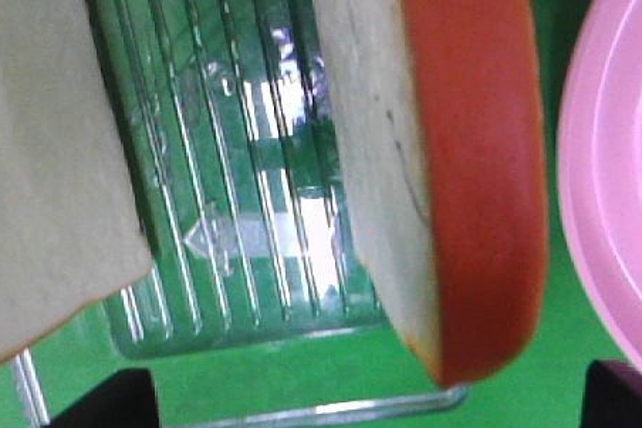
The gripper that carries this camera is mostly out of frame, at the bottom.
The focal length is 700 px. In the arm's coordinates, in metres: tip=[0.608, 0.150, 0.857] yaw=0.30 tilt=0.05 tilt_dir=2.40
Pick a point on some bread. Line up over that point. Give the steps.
Bread: pixel (27, 225)
Going straight down, the gripper lands at: (371, 232)
Offset right in the picture ≈ -0.089 m
Offset up in the picture ≈ 0.010 m
Picture right, in the arm's axes = (cos(yaw), sin(yaw)) = (cos(0.30), sin(0.30)) = (0.955, 0.296)
Picture up, in the arm's axes = (-sin(yaw), cos(yaw)) = (-0.296, 0.955)
Move = offset right × picture right + offset up × picture up = -0.089 × (0.955, 0.296) + 0.010 × (-0.296, 0.955) = (-0.088, -0.017) m
Target = tip + move = (0.608, 0.150) + (-0.088, -0.017) = (0.520, 0.133) m
Distance to move = √((-0.088)² + (-0.017)²) = 0.090 m
Lined up before moving (within 0.02 m)? 0.090 ≥ 0.02, so no
